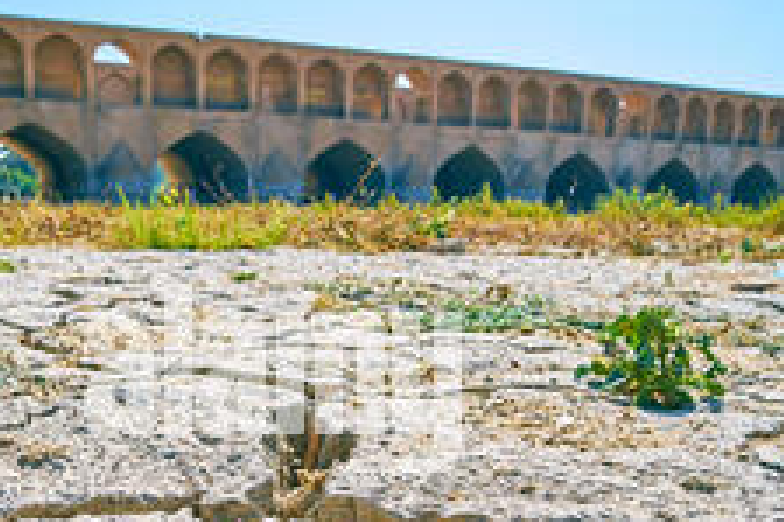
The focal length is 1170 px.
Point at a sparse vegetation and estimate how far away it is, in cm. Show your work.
Pixel: (656, 362)
Edge pixels: (582, 366), (722, 373)
Span in pixels = sqrt((722 - 582)^2 + (373 - 366)^2) = 140 px
Real span ≈ 25.6 cm
Distance = focal length * real span / span in pixels = 1170 * 25.6 / 140 = 213.9 cm
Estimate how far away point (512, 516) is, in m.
1.550
